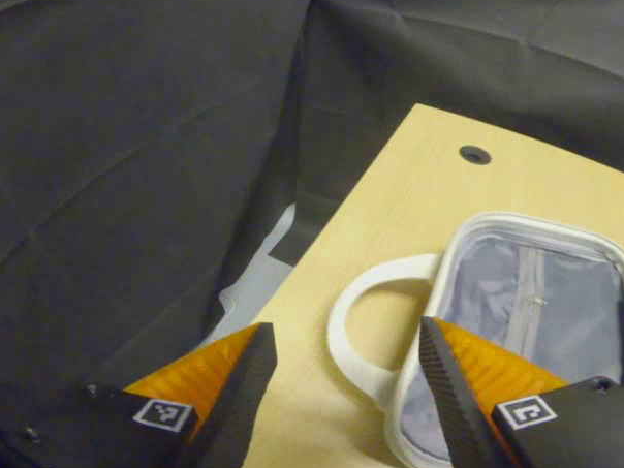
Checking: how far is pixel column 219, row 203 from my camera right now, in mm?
The depth is 880 mm.
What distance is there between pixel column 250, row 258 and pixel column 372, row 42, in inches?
Around 35.2 in, point to point.
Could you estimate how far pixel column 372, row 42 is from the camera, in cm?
It's roughly 78.6 cm from the lens.
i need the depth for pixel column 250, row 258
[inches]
Roughly 45.5 in.
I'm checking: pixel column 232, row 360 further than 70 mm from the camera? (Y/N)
Y
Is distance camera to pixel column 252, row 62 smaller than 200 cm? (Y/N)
Y
